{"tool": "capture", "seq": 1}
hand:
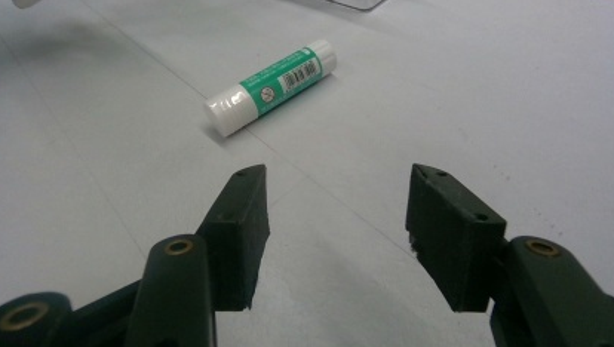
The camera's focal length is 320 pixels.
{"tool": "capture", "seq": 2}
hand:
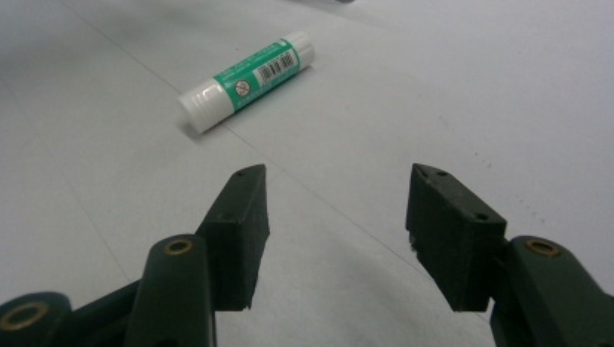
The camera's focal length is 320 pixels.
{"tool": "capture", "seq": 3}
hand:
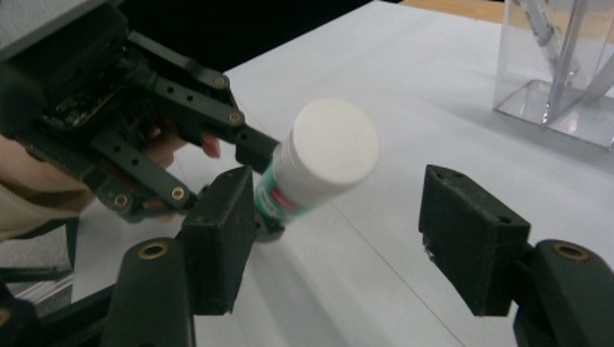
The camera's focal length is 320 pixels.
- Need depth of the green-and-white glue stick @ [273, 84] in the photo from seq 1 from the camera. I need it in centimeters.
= 20.6
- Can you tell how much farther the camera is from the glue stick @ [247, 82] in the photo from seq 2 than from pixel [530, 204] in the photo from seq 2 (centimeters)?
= 5.1
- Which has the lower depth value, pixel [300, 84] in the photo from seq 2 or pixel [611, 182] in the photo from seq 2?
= pixel [611, 182] in the photo from seq 2
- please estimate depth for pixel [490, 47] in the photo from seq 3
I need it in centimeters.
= 33.7
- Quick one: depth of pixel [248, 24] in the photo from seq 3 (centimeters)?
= 89.3
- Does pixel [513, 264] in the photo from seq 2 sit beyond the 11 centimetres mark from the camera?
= No
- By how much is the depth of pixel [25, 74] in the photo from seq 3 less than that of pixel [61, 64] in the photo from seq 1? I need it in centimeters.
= 19.4
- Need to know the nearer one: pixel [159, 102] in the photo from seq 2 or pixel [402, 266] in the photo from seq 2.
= pixel [402, 266] in the photo from seq 2
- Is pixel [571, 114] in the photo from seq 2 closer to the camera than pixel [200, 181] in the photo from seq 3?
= Yes
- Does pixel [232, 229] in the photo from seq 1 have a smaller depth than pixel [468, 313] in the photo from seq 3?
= Yes
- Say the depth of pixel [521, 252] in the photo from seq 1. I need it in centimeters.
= 6.5
